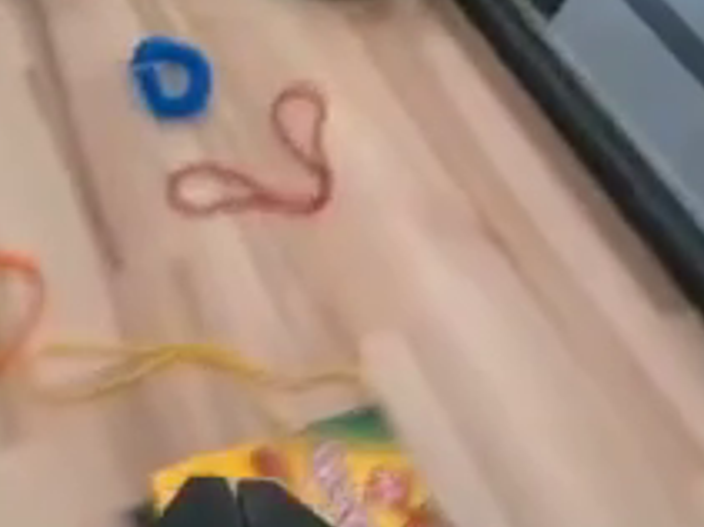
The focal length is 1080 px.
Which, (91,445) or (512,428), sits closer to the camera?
(91,445)

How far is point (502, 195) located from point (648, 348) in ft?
0.343

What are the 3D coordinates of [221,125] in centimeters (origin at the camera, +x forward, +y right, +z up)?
(56.5, -6.9, 7.2)

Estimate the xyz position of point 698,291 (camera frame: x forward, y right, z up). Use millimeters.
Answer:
(525, 153, -14)

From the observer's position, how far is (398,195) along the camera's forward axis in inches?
21.57

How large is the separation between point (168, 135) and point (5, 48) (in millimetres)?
114

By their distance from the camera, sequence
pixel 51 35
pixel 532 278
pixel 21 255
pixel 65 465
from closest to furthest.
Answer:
pixel 65 465 → pixel 21 255 → pixel 532 278 → pixel 51 35

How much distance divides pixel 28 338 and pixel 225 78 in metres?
0.200

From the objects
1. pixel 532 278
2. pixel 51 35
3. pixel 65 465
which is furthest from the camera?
pixel 51 35

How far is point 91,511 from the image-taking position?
1.341 feet

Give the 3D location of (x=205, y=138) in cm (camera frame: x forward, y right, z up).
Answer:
(55.6, -7.7, 6.4)

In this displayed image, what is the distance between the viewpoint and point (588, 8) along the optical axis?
214.7 cm

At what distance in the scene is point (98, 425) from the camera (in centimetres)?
43.4

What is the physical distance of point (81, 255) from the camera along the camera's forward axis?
494 millimetres

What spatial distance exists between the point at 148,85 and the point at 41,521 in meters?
0.257

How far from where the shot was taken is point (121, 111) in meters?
0.561

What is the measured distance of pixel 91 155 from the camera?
0.537 metres

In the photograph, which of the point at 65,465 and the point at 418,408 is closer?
the point at 65,465

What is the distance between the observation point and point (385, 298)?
50.3 centimetres

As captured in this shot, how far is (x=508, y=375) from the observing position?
485mm

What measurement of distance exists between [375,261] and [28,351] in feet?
0.548

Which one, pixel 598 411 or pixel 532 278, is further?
pixel 532 278

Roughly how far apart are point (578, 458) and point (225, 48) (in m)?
0.295
